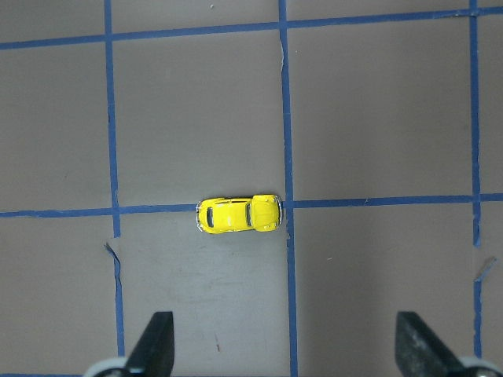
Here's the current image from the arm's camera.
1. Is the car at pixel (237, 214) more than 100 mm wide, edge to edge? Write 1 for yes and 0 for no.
0
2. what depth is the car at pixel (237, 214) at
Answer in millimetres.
459 mm
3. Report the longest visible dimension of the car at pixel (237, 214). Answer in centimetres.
11.4 cm
